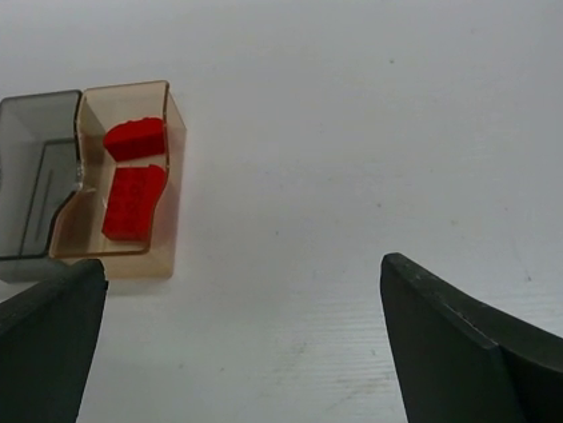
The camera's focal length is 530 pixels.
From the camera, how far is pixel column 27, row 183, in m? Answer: Approximately 0.487 m.
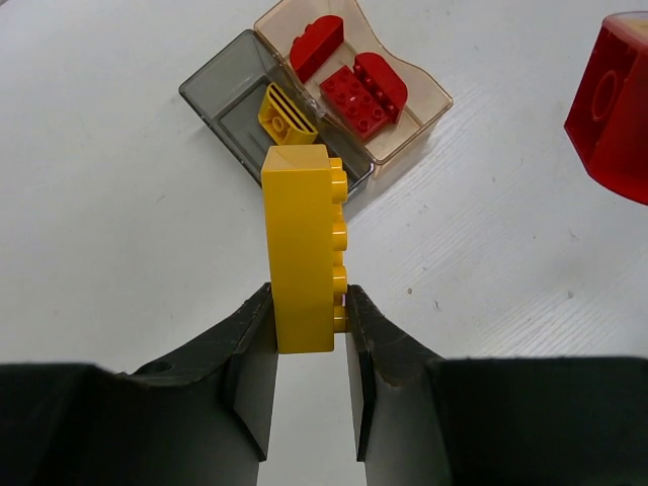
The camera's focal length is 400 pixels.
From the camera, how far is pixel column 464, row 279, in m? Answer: Approximately 0.359 m.
